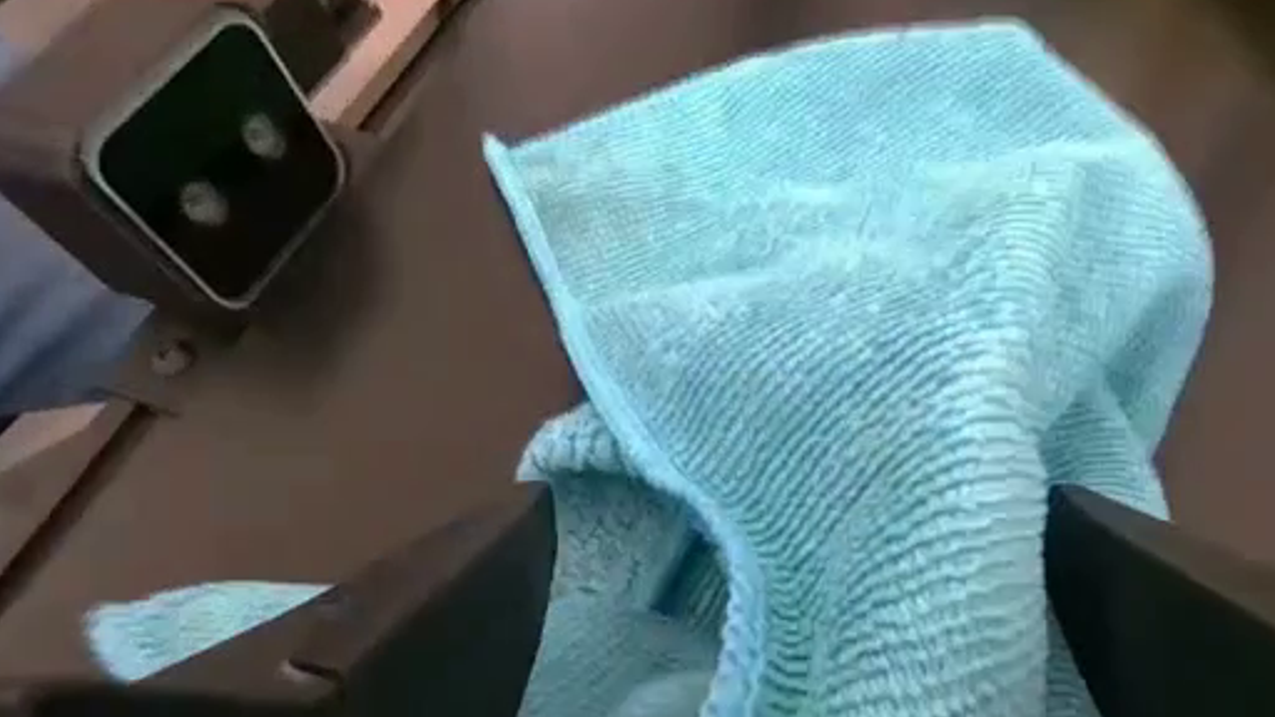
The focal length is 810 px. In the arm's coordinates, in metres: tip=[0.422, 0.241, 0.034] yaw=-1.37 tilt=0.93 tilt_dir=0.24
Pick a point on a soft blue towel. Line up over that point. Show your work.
Soft blue towel: at (840, 486)
Going straight down, the gripper lands at: (807, 513)
Gap right in the image ≈ 0.002 m
Gap up in the image ≈ -0.005 m, ignoring height (the point only appears above the landing spot because of the viewpoint)
Image right, in the arm's axes = (cos(yaw), sin(yaw)) = (cos(-1.37), sin(-1.37)) = (0.199, -0.980)
Image up, in the arm's axes = (-sin(yaw), cos(yaw)) = (0.980, 0.199)
Move = gap right × image right + gap up × image up = 0.002 × (0.199, -0.980) + (-0.005) × (0.980, 0.199) = (-0.005, -0.003) m
Target = tip + move = (0.422, 0.241) + (-0.005, -0.003) = (0.417, 0.238) m
Length of the move = √((-0.005)² + (-0.003)²) = 0.006 m
Lined up already (within 0.02 m)? 0.006 < 0.02, so yes
